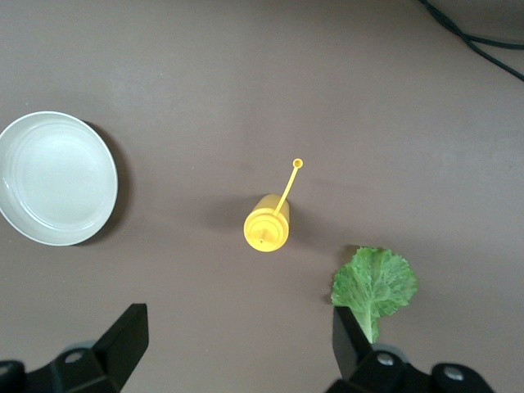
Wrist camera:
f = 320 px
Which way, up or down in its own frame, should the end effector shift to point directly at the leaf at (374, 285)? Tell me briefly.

The gripper should go down.

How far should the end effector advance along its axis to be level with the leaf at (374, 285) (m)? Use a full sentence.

The fingertips would draw even with the leaf at (374, 285) after a forward move of 0.279 meters.

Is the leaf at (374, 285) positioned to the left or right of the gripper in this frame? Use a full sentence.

Horizontally, the leaf at (374, 285) is offset from the gripper to the right.

